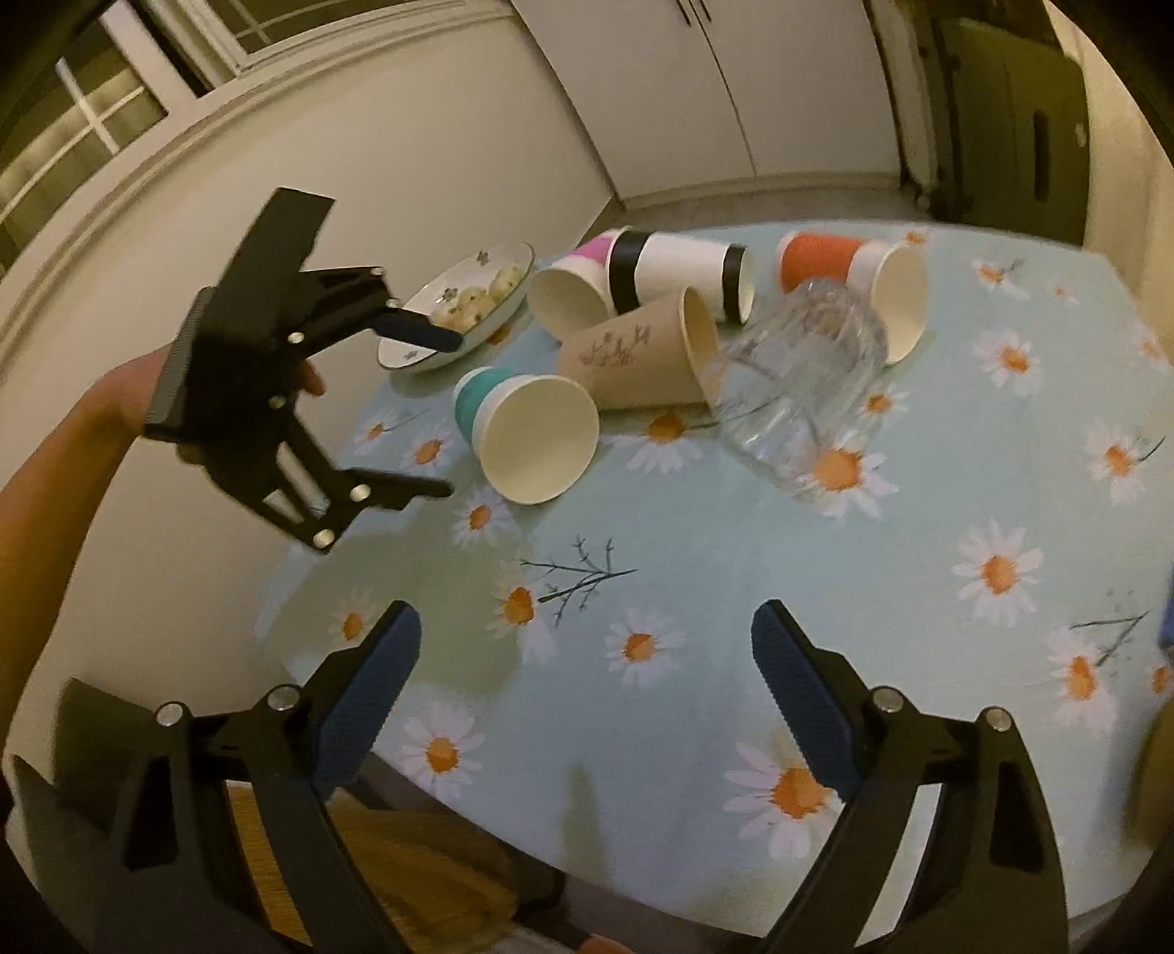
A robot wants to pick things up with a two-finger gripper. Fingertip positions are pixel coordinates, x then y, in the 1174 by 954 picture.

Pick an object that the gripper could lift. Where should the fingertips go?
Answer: [[459, 473], [542, 373]]

